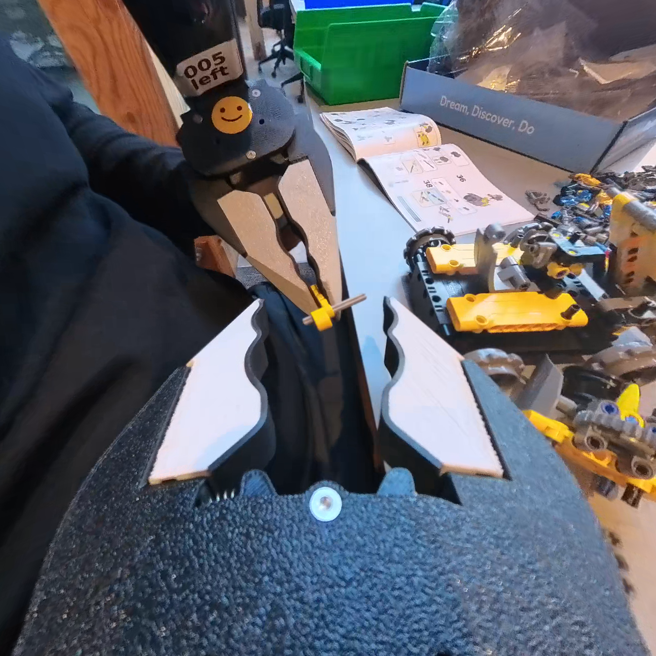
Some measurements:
> Does the spot at (616,19) fall at a range of less than 0.7 meters from the camera?
yes
> If I'm looking through this camera, how far away is the spot at (81,413), in meters?
0.091
> Tell me the distance from the viewpoint to the spot at (583,483). (Unit: meters)
0.140
> Is the spot at (210,279) further back in the scene than the spot at (121,335)?
yes
> Determine the distance from the spot at (130,354) to the spot at (583,483). (Unit: meters)
0.223
> I need the actual distance from the spot at (81,413) to the spot at (335,271), not the on-screen one. (Unit: meters)
0.132
